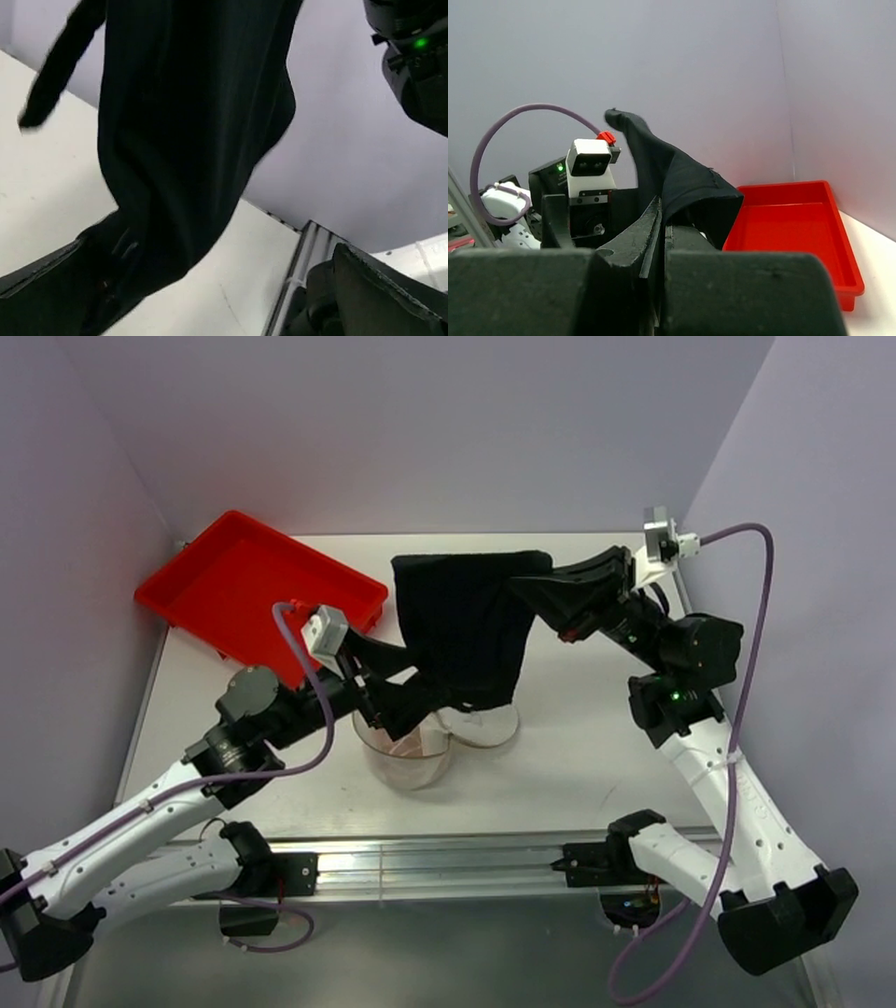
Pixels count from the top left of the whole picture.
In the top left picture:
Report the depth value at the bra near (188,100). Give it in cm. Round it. 12 centimeters
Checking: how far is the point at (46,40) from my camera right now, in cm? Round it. 87 centimeters
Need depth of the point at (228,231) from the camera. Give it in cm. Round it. 71 centimeters
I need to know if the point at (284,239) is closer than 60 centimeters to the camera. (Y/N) N
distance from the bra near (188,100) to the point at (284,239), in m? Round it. 0.66 meters
